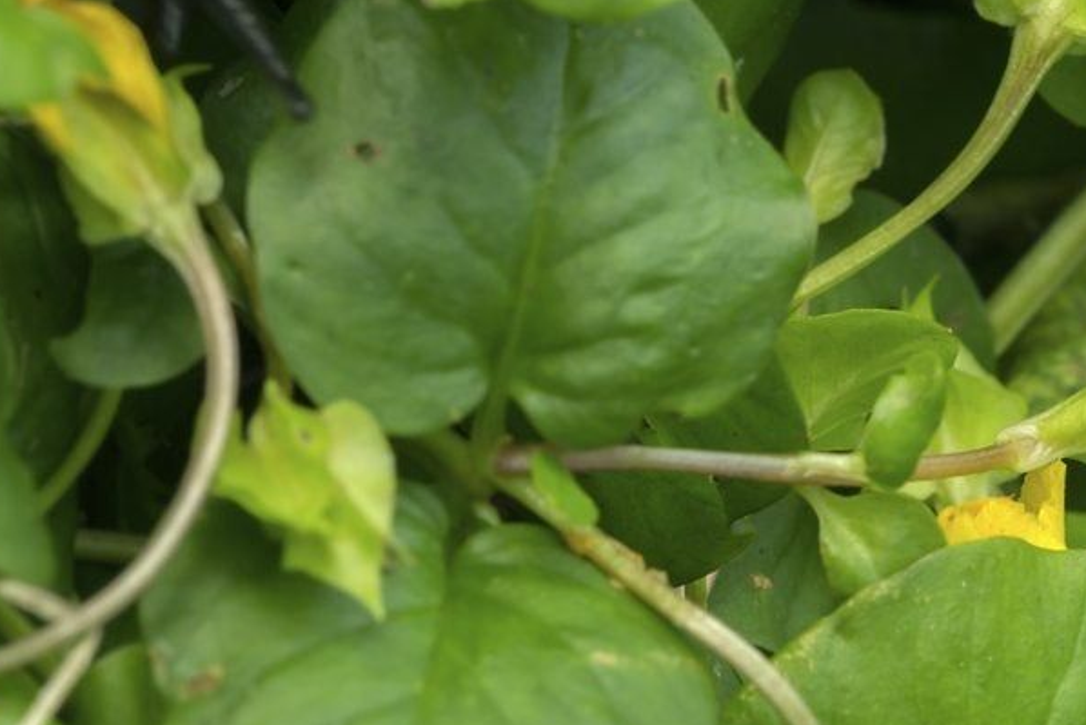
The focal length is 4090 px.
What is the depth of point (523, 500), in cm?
17.2
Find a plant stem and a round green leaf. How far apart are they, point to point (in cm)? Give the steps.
Plant stem: pixel (173, 516), depth ≈ 16.0 cm
Round green leaf: pixel (522, 217), depth ≈ 16.7 cm
Offset across the image ≈ 1.7 cm
Depth offset = 16.7 - 16.0 = 0.7 cm
Straight-line distance = √(offset across the image² + depth offset²) = √(1.7² + 0.7²) = 1.8 cm
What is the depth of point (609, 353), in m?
0.168
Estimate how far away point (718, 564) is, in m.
0.176
